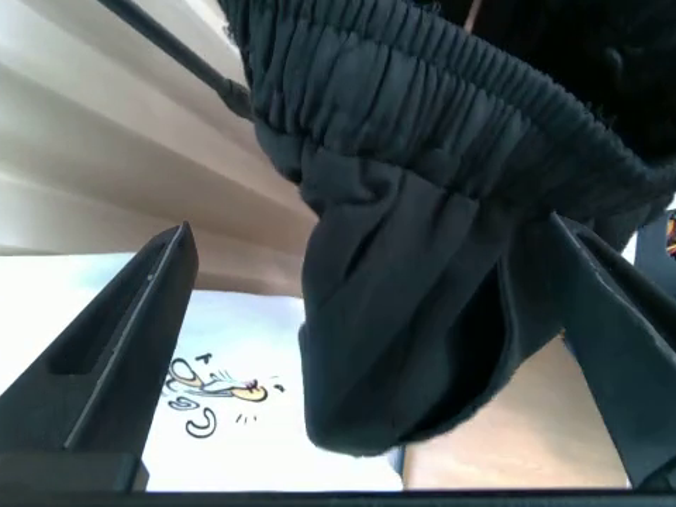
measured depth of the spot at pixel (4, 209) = 0.517m
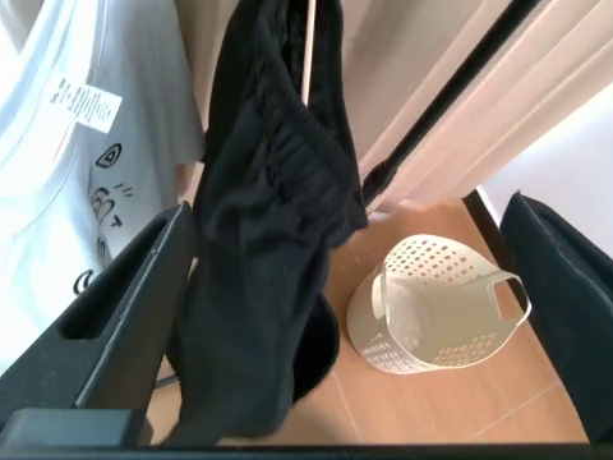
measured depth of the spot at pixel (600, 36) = 0.874m
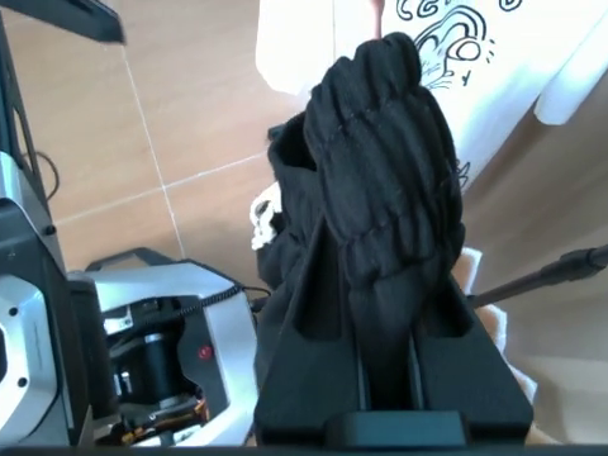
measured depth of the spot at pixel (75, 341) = 0.423m
